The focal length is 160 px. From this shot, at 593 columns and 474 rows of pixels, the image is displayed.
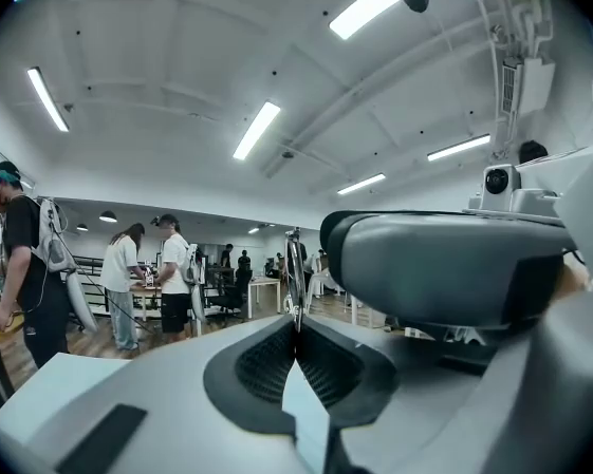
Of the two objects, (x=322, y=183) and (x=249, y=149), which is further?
(x=322, y=183)

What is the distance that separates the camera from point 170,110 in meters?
1.305

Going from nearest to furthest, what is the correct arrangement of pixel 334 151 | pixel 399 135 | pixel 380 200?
pixel 399 135 < pixel 334 151 < pixel 380 200

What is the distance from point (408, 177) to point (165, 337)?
5.599 meters

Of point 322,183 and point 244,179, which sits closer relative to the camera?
point 244,179

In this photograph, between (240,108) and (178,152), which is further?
(178,152)

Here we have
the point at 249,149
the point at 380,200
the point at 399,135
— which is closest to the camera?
the point at 249,149

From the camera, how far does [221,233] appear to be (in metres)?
4.802

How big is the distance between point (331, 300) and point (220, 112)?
4840 mm

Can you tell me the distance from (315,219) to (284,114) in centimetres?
291.7

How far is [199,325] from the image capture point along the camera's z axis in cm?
167.9

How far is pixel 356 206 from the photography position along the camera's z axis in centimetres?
472.3

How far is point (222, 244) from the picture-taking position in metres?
4.774

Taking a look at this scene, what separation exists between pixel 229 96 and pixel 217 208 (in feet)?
6.810

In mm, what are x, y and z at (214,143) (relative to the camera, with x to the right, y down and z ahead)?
(-1687, -1951, 2789)

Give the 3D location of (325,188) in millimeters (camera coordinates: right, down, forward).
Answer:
(781, -1327, 4224)

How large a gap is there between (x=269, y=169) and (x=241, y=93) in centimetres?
172.5

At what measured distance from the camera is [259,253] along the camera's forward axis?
5232 millimetres

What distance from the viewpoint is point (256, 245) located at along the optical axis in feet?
17.122

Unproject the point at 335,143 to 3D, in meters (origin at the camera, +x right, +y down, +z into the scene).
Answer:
(0.782, -1.865, 2.865)

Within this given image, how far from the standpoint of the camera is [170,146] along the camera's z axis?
2507 mm

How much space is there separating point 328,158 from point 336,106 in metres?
1.378

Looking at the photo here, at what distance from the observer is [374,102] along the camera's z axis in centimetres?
189.3
